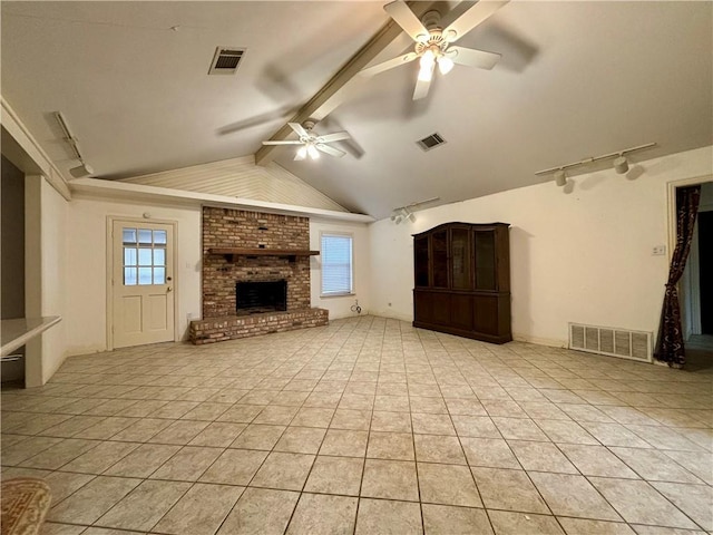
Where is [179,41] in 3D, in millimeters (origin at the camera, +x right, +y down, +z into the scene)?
(-1299, -1660, 2082)

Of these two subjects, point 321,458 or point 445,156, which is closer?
point 321,458

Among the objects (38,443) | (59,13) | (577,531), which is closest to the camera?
(577,531)

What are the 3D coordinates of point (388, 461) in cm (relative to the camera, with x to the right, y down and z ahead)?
(20, 123, 179)

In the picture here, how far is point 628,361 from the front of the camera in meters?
3.54

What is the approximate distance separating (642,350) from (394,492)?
386cm

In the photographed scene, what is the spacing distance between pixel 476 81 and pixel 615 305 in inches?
132

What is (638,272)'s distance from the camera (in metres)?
3.55

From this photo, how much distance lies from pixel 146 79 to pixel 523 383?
452 centimetres

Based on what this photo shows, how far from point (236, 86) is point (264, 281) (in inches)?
147

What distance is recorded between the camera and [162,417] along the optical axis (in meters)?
2.36

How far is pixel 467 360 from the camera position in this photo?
12.2ft

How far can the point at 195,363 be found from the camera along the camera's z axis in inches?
146

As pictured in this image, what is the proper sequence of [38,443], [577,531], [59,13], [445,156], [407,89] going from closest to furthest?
[577,531] < [59,13] < [38,443] < [407,89] < [445,156]

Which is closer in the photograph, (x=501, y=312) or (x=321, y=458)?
(x=321, y=458)

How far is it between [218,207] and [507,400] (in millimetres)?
5392

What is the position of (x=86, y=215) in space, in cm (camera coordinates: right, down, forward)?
(-407, -78, 426)

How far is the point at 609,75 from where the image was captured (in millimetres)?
2656

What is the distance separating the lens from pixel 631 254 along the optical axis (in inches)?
142

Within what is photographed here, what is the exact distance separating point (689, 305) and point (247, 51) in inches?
294

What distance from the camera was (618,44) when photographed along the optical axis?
2.39 m

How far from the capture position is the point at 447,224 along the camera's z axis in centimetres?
522

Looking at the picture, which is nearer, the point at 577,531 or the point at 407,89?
the point at 577,531
